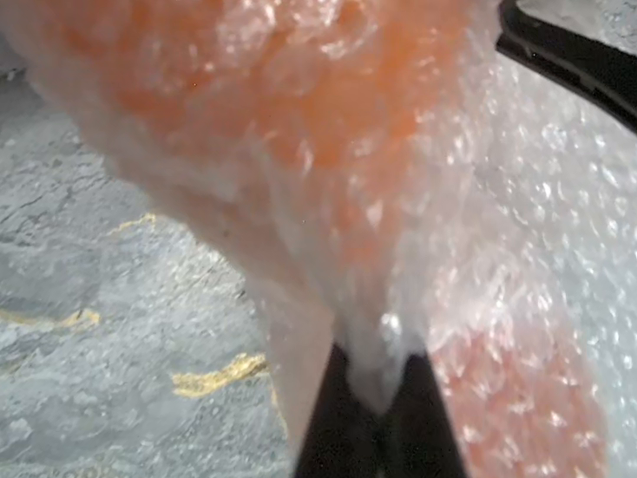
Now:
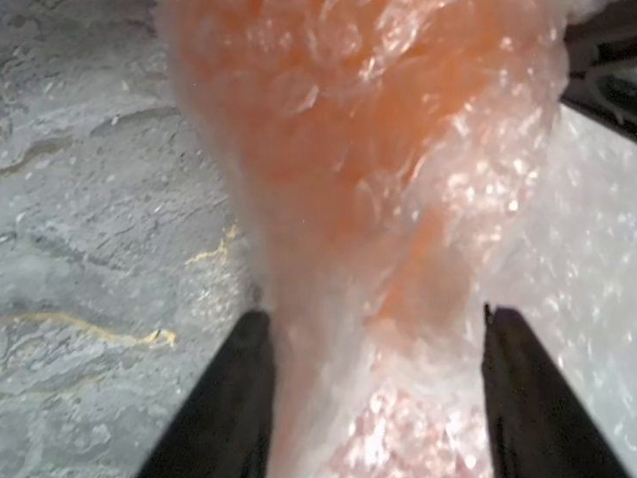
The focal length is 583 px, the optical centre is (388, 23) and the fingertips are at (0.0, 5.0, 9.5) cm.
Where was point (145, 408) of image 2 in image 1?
[70, 397]
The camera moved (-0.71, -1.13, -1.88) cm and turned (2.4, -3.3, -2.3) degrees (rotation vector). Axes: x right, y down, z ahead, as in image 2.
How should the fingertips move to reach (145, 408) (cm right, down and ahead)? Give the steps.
In image 1: (70, 397)
Lens distortion: small
Corrected for the turn = (70, 397) rotated by (-2.4, 3.3, 2.3) degrees = (89, 408)
Shift in x = 89 - 145 = -56 px
Pixels from centre = 89 - 388 = -299 px
Depth = (focal length · move right - pixels from centre · move ahead) / shift = (583 · (-0.71) - (-299) · (-1.88)) / (-56) = (-413.93 - 562.12) / (-56) = -976.05 / (-56) = 17.4 cm
Right of the camera ≈ -7.2 cm
Down from the camera ≈ 10.8 cm
From the fingertips = (right, down, depth) - fingertips = (-7.2, 10.8, 17.4) - (0.0, 5.0, 9.5) = (-7.2, 5.8, 7.9) cm
If I closed now, would that point be between the fingertips? no
